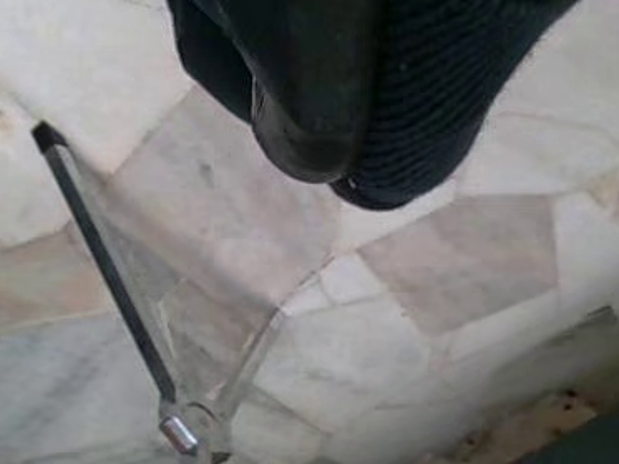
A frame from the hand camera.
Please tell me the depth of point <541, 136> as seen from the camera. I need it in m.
0.906 m, roughly.

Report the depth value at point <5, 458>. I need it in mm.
Somewhere near 1064 mm.

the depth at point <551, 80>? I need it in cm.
Roughly 85.7 cm.

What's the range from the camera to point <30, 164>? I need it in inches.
Somewhere near 30.7 in.

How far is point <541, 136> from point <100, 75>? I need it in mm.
~575 mm

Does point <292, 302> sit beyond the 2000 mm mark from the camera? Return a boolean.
false

